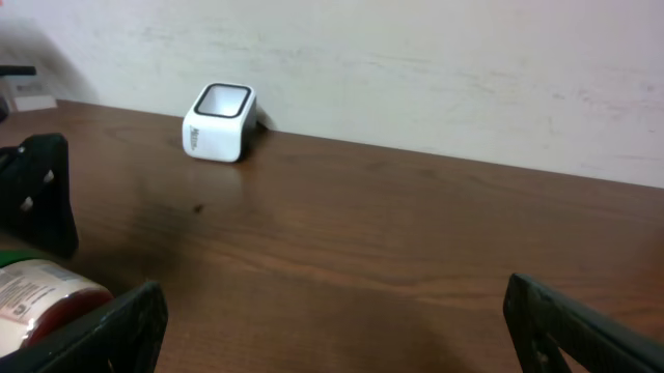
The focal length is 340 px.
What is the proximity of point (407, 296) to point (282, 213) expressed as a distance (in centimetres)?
17.4

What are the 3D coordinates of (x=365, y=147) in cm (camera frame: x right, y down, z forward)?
(6.5, -6.7, 60.0)

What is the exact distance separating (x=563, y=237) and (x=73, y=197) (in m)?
0.600

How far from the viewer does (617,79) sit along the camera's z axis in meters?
0.501

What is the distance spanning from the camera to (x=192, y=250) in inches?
13.35

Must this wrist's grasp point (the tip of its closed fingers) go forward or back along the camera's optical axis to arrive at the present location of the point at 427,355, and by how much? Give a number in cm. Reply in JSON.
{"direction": "forward", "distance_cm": 16.8}

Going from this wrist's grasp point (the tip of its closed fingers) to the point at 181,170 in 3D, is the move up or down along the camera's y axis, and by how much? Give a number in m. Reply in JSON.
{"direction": "up", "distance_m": 0.056}

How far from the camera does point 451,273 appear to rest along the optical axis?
0.345 meters

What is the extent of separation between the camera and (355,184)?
48.3 cm

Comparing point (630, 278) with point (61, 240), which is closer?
point (61, 240)

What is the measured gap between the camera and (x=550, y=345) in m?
0.082

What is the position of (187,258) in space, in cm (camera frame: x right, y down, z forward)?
(-13.9, 7.2, 32.8)

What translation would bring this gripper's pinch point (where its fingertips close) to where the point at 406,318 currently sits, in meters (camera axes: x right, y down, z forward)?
(0.067, 0.081, 0.196)

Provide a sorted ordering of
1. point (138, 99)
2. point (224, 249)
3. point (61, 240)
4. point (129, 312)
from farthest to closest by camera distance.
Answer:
1. point (138, 99)
2. point (224, 249)
3. point (61, 240)
4. point (129, 312)

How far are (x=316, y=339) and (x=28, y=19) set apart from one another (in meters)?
0.752

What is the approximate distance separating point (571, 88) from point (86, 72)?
33.19 inches

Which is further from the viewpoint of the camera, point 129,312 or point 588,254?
point 588,254

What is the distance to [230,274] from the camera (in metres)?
0.316

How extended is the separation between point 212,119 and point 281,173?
0.410 feet

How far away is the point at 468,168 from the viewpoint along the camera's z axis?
56.3 centimetres

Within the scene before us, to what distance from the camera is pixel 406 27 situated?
0.510m

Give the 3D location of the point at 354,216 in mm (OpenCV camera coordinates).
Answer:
(31, 38, 417)

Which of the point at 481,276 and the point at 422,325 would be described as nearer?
the point at 422,325

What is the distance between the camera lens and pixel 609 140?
21.50 inches

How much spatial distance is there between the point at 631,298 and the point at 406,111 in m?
0.379

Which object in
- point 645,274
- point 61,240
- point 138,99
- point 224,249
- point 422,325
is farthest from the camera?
point 138,99

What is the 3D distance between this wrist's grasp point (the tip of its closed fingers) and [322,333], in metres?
0.196
